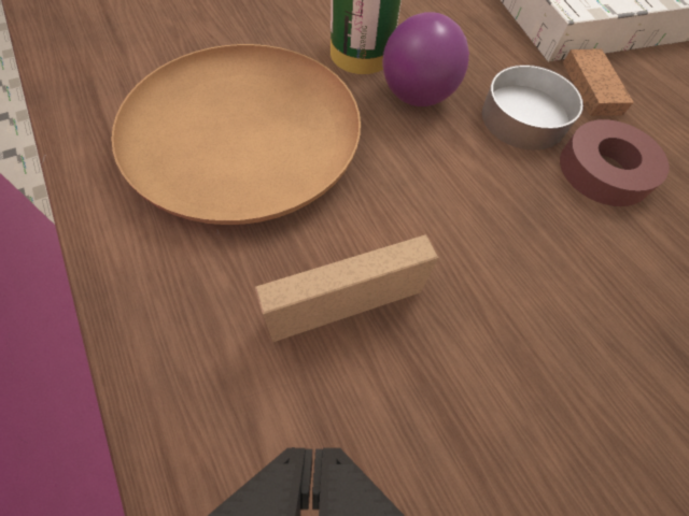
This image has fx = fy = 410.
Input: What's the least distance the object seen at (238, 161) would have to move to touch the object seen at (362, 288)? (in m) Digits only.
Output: 0.060
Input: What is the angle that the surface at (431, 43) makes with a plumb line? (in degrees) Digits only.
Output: 55
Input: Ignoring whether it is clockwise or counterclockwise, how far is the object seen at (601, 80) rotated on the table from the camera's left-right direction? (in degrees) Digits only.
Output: 86
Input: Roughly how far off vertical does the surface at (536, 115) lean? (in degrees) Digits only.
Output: 90
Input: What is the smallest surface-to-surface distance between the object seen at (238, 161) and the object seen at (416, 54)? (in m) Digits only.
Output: 0.030
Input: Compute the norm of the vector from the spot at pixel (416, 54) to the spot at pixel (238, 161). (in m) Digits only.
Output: 0.151
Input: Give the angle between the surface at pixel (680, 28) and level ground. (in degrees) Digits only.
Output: 90
